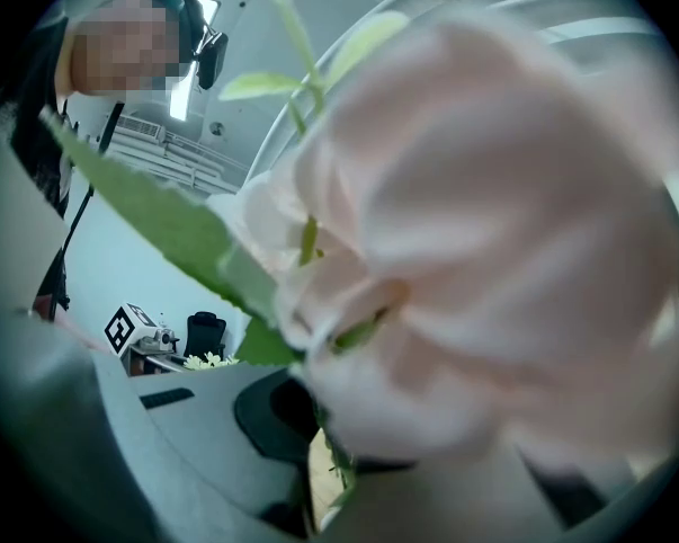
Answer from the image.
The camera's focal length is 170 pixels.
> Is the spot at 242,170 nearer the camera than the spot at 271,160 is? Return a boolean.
False
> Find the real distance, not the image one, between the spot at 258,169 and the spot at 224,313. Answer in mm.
2045 millimetres
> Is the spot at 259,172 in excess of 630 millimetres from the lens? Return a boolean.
True
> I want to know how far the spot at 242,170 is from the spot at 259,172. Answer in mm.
1638 millimetres
